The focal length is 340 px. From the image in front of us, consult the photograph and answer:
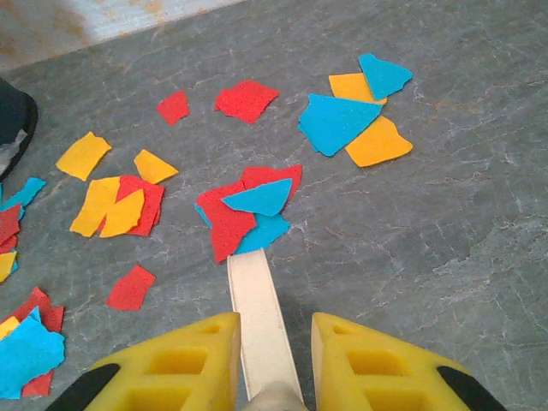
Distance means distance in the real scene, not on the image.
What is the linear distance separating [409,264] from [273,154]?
0.546 ft

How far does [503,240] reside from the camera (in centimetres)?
24.9

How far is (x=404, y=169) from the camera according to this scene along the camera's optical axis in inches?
11.68

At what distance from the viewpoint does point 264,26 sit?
44.3cm

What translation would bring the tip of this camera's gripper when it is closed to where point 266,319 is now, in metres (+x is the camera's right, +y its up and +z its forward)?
(-0.005, -0.021, 0.067)

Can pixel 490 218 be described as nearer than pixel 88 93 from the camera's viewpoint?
Yes

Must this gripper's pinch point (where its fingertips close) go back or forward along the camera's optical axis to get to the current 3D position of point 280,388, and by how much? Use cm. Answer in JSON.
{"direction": "forward", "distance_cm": 5.1}

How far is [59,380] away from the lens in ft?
0.963

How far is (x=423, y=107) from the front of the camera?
0.320m

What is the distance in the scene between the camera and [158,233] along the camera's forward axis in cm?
33.7

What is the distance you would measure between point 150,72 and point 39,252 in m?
0.271

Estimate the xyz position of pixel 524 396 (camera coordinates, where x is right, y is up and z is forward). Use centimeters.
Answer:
(15.3, -12.0, 20.6)

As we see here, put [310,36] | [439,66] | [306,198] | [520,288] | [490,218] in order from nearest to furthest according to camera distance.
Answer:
[520,288]
[490,218]
[306,198]
[439,66]
[310,36]

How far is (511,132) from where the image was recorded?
286 mm

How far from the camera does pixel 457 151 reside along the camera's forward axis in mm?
291

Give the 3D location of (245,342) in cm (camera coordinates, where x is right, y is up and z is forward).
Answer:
(-1.5, -6.5, 15.6)

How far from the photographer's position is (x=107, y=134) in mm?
429

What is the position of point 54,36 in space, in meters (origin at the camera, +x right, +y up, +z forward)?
(-0.366, 0.273, 0.543)

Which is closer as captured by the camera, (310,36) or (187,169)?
(187,169)

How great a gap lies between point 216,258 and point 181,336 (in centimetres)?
23.0

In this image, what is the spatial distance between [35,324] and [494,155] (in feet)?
1.466

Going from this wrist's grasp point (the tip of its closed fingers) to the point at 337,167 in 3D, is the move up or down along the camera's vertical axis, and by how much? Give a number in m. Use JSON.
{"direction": "up", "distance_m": 0.068}

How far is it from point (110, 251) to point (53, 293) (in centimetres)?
7.0

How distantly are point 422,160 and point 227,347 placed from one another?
27.3 cm

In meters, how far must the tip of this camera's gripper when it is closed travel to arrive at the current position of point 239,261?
0.089

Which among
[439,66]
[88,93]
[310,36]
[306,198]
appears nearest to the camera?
[306,198]
